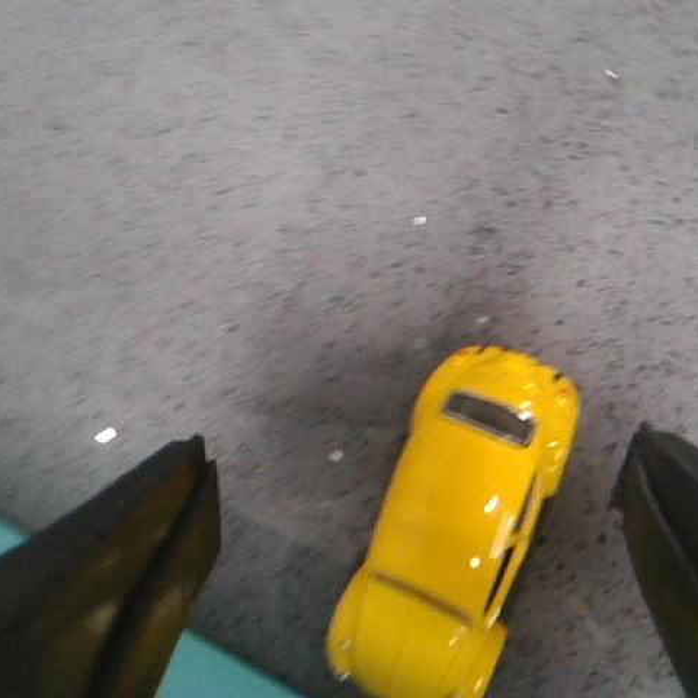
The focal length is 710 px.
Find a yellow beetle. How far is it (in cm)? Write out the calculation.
Location: (419, 631)
Opposite edges: (384, 500), (525, 553)
Apparent span = √((525 - 384)² + (553 - 500)²) = 151 px
True span ≈ 4.1 cm
Depth = focal length × true span / apparent span = 710 × 4.1 / 151 = 19.3 cm
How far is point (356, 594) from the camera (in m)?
0.202
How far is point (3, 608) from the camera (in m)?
0.065
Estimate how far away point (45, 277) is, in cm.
27.5
